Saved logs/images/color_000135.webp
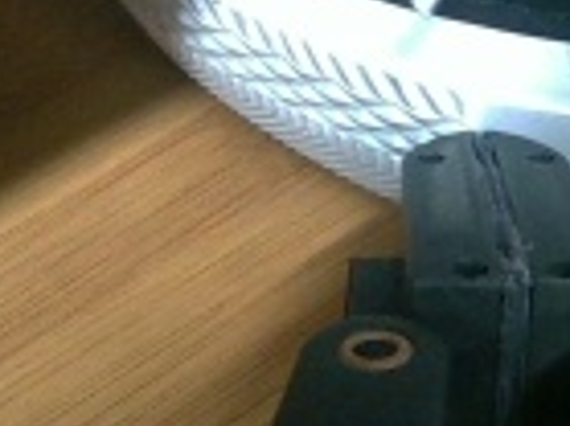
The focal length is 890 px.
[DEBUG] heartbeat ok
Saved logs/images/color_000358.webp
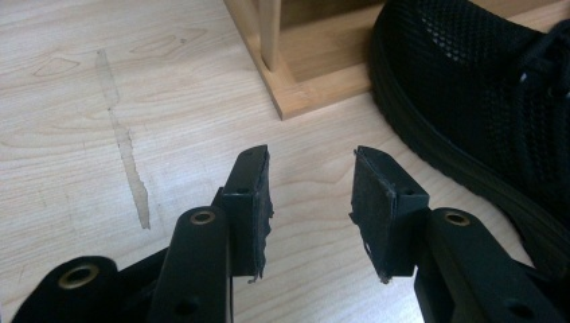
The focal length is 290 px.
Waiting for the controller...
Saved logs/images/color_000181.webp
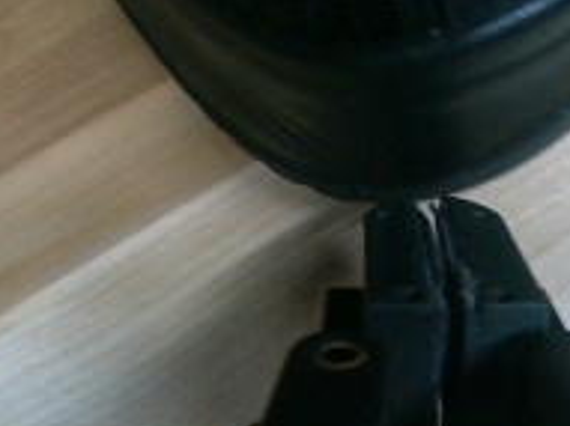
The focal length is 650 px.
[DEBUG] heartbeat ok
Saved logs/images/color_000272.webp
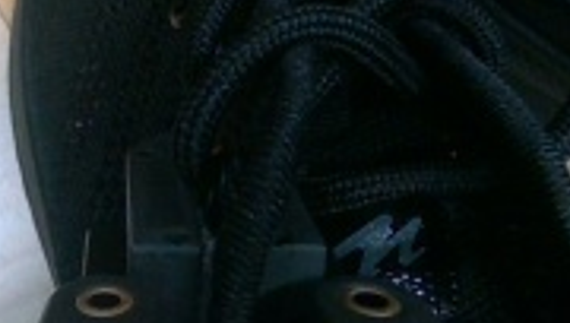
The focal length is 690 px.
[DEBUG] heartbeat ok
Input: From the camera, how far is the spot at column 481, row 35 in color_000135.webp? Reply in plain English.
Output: 106 millimeters, roughly.
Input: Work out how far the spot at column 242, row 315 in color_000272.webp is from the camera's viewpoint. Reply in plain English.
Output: 82 millimeters or so.
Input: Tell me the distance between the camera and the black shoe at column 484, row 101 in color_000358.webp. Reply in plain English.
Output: The depth is 156 millimeters.
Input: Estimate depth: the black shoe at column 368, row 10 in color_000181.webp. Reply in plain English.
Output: 75 millimeters from the camera.
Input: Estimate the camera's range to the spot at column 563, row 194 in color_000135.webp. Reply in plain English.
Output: That's 84 millimeters.
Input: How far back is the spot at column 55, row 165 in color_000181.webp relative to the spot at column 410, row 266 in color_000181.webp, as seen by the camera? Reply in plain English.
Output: The gap is 50 millimeters.
